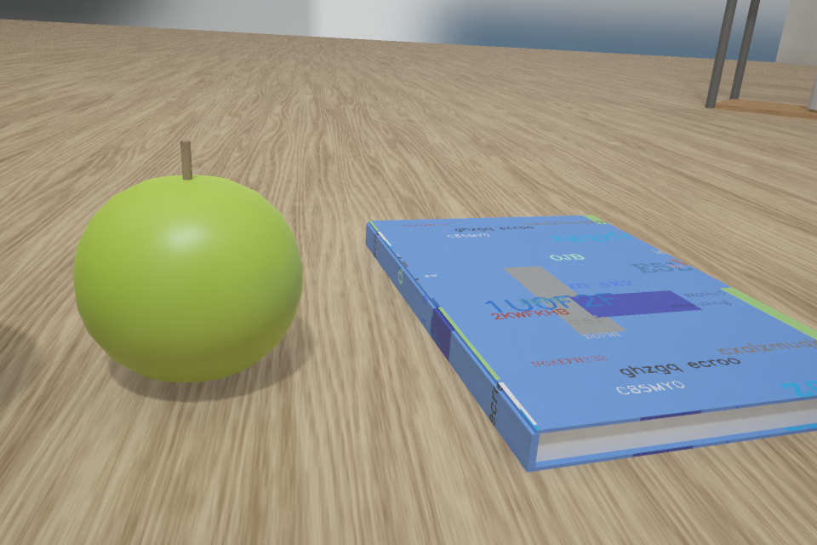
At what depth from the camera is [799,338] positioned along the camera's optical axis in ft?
0.688

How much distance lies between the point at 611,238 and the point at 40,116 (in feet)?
1.787

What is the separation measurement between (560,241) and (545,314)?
0.085 metres

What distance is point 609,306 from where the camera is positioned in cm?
22.5

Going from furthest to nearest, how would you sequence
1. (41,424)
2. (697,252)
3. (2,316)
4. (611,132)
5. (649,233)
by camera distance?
(611,132) > (649,233) > (697,252) > (2,316) > (41,424)

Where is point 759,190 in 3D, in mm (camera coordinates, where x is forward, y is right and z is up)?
(478, 252, 59)

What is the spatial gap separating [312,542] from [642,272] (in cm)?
17.7

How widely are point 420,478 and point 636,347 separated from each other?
8.2 centimetres

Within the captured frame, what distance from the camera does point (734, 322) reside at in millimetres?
219

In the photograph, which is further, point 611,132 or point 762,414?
point 611,132

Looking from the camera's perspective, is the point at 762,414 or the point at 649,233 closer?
the point at 762,414

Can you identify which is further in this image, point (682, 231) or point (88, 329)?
point (682, 231)

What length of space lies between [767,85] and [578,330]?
187.7cm

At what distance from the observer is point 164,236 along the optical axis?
158 millimetres

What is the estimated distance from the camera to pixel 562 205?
1.321ft

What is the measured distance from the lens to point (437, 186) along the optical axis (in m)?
0.431

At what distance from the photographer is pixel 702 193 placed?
457 millimetres

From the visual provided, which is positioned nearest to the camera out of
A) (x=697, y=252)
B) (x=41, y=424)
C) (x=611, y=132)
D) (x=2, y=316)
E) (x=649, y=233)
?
(x=41, y=424)

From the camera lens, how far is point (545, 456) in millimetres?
159

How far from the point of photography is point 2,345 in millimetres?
200

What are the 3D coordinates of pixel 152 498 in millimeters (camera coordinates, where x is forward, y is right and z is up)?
(141, -54, -48)

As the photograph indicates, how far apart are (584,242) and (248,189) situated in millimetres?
166

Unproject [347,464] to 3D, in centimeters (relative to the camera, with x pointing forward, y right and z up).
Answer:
(15.6, -1.4, -4.5)
